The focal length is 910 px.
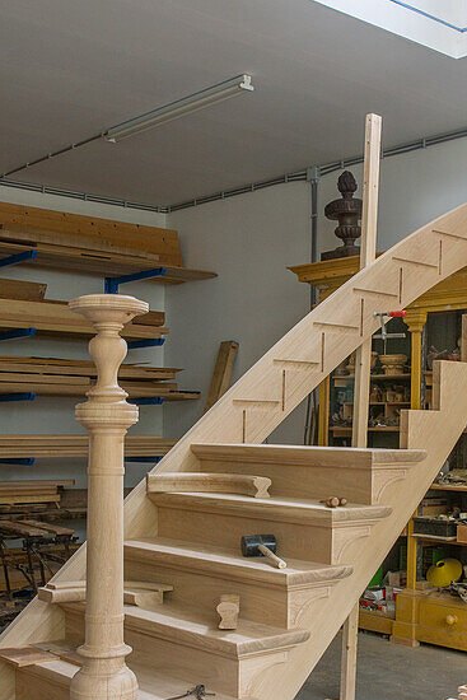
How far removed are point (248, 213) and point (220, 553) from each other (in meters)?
5.16

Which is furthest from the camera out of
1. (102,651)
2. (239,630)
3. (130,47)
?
(130,47)

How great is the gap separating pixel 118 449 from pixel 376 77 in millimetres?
3739

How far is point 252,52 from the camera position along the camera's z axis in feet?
17.2

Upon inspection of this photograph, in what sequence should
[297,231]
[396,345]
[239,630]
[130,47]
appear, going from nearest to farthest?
[239,630]
[130,47]
[396,345]
[297,231]

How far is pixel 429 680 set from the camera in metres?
4.75

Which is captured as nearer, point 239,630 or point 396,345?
point 239,630

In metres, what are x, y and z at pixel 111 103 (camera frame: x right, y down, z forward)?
(-0.77, -1.57, 6.20)

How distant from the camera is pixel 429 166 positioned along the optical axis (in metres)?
6.60

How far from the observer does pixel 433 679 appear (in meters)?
4.77

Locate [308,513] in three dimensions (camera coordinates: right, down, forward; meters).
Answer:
(0.26, 0.56, 3.06)

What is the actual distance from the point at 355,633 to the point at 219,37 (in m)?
3.20

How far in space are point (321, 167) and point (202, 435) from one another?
399 cm

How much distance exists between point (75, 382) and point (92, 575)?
547 cm

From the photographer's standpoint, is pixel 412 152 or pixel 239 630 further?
pixel 412 152

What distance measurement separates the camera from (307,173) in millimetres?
7520

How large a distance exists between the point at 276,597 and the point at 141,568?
83 cm

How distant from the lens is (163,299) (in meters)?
9.11

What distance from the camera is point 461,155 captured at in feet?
20.9

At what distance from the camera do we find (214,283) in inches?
334

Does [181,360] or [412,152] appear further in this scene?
[181,360]

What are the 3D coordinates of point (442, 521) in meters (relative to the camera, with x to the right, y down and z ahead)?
(1.34, 1.10, 5.67)

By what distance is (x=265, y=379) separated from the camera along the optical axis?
4017mm
